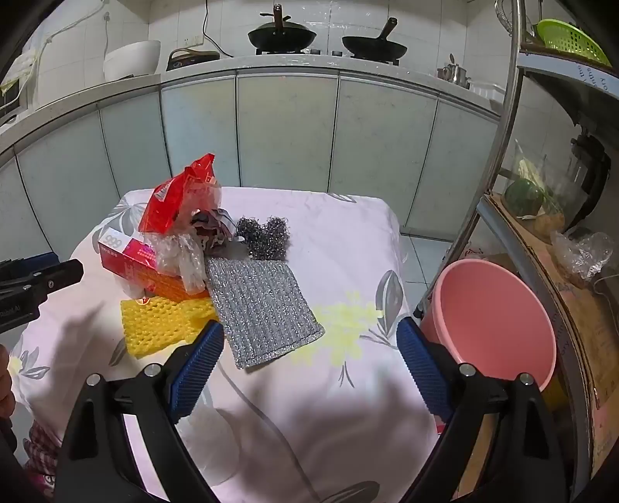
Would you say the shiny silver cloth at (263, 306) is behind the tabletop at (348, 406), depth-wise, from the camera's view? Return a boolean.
true
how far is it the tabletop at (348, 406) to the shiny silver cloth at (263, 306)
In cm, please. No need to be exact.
11cm
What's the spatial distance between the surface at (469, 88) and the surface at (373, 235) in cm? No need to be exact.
113cm
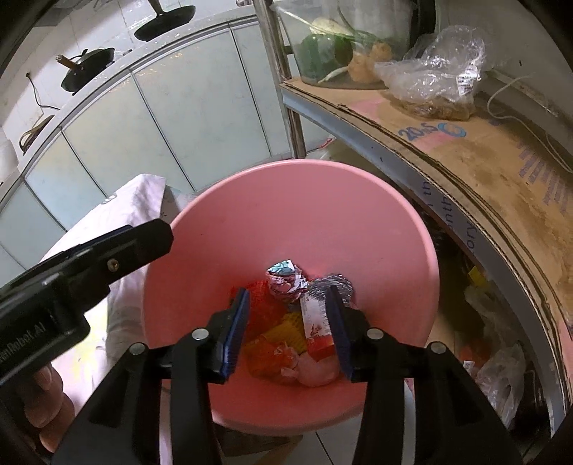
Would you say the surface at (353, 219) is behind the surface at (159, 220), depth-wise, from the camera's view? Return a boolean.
true
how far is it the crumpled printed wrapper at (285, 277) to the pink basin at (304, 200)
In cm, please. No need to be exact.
12cm
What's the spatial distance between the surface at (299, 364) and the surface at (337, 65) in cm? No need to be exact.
42cm
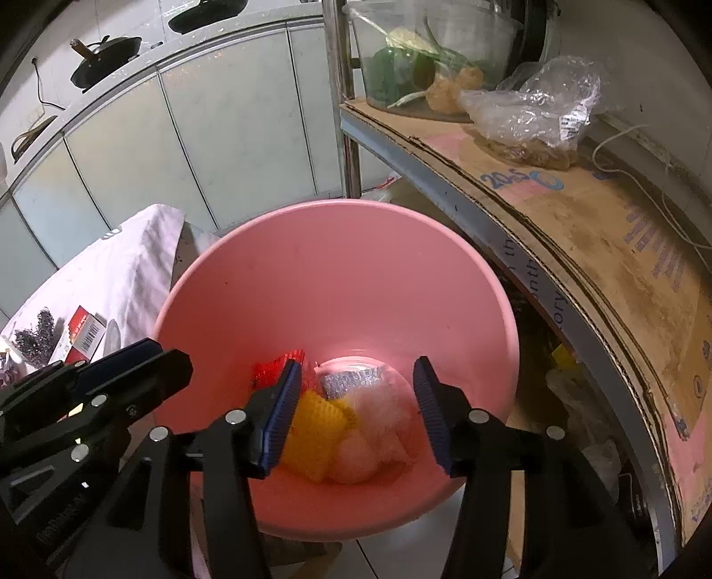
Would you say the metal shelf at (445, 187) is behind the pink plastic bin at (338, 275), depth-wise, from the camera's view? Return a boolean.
false
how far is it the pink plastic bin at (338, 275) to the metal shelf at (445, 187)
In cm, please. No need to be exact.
12cm
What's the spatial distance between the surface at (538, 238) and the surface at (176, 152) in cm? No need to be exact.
94cm
